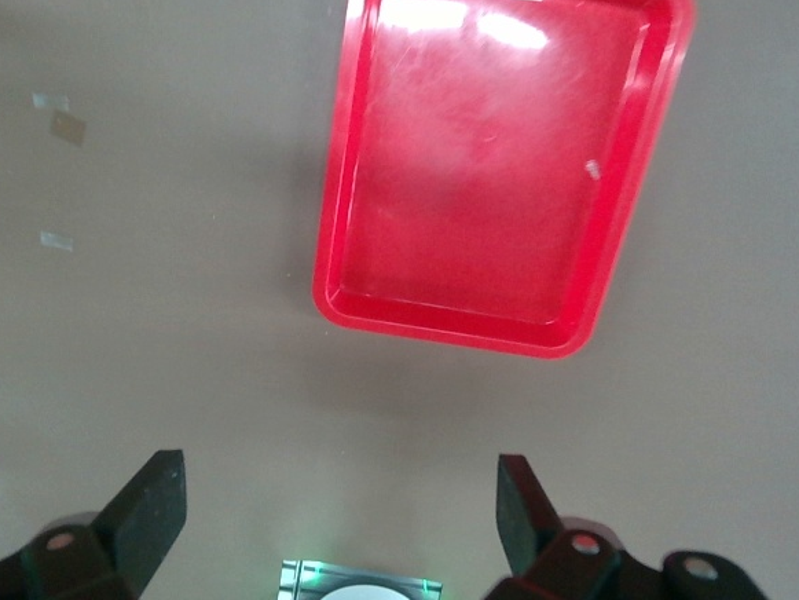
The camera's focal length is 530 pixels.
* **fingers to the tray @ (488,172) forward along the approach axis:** 32.5 centimetres
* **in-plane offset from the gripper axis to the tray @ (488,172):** 10.9 centimetres right, 11.1 centimetres up
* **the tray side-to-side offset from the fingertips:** 10.9 centimetres right
